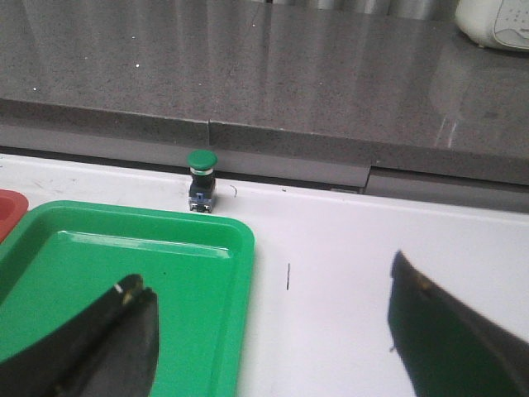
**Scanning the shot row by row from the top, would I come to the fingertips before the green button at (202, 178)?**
No.

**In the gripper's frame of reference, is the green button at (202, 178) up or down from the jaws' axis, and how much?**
Down: 94 millimetres.

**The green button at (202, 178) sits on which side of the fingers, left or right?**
Left.

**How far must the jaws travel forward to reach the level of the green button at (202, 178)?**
379 millimetres.

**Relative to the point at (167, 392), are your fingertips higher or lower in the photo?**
Higher.

